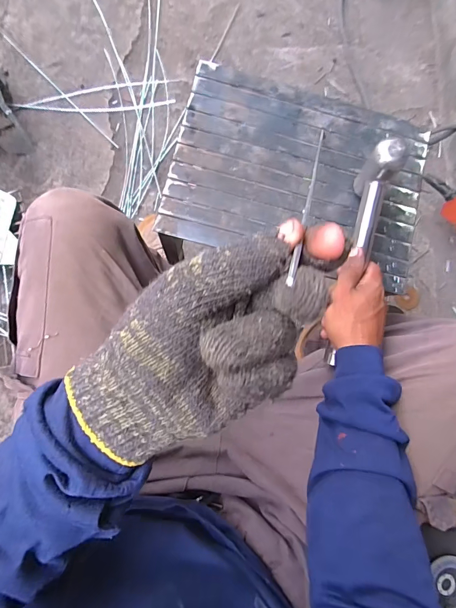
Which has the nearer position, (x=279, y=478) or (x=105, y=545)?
(x=105, y=545)

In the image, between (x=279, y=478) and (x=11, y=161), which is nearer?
(x=279, y=478)

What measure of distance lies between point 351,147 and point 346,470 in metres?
0.41

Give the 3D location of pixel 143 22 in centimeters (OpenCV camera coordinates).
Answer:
(-22.1, -73.7, 92.0)

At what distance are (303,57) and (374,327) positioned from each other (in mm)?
885

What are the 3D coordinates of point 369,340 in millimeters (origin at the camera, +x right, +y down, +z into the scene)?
(148, 38, 366)

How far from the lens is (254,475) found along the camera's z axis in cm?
37.8

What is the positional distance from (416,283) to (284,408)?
664mm

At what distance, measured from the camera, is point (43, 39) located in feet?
2.91

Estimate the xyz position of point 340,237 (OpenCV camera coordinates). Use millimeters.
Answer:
(52, -31, 161)

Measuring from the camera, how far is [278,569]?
35.7cm

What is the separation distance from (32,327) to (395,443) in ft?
1.20

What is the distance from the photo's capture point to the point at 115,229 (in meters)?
0.37

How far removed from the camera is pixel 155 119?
34.81 inches

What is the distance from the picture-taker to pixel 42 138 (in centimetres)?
86.1

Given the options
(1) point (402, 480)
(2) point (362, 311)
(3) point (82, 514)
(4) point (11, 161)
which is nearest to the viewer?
(3) point (82, 514)

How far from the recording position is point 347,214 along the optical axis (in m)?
0.49

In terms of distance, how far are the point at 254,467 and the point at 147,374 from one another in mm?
268

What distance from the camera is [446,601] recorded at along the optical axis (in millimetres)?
507

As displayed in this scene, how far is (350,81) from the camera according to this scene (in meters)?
0.94

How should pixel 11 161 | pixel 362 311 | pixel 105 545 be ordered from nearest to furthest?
pixel 105 545 → pixel 362 311 → pixel 11 161

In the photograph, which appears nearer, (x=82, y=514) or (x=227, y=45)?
(x=82, y=514)

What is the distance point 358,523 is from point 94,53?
1111 mm
